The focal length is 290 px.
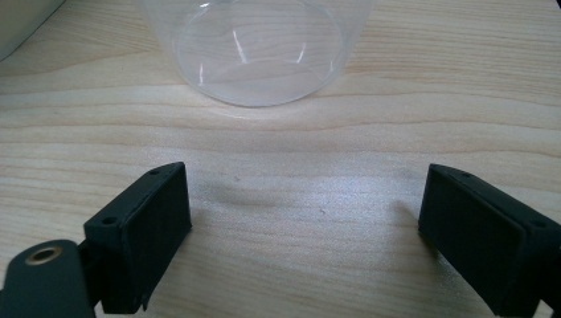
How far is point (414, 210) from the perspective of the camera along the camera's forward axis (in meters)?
0.10

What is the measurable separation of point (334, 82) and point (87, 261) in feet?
0.37

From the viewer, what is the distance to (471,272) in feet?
0.23

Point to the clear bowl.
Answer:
[256, 51]

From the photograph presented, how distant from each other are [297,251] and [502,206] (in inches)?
2.32

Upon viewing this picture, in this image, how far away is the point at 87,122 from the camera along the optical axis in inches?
4.78

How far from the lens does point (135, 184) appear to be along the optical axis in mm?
72

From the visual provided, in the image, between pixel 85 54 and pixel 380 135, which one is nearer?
pixel 380 135

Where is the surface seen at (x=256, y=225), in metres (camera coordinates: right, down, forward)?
(-0.008, 0.024, 0.101)

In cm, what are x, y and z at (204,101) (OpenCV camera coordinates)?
(-3.3, -2.5, 12.7)

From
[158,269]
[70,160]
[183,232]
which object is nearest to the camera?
[158,269]

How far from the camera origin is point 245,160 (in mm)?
113

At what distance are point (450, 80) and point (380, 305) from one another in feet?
0.35

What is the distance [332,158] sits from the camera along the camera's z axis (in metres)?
0.11

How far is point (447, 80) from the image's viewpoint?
13.5cm

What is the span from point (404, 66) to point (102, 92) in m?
0.14

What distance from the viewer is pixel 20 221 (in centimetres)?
10.1

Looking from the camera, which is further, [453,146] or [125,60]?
[125,60]
